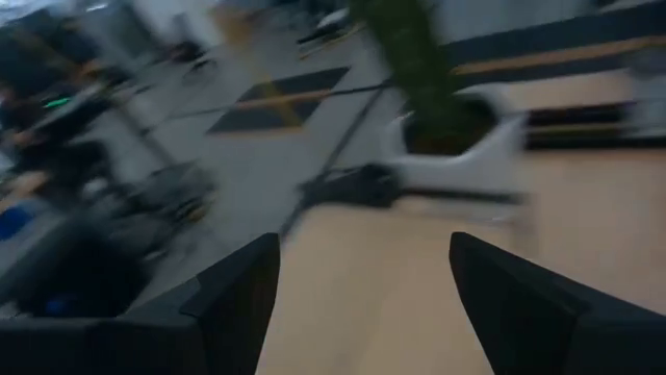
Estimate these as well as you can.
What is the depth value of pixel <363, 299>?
Approximately 25 centimetres

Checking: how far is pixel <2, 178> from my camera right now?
Approximately 196 centimetres

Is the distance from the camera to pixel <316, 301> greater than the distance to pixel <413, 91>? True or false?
False

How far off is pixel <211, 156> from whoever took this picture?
Approximately 306 centimetres

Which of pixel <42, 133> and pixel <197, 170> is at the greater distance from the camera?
Pixel <197, 170>

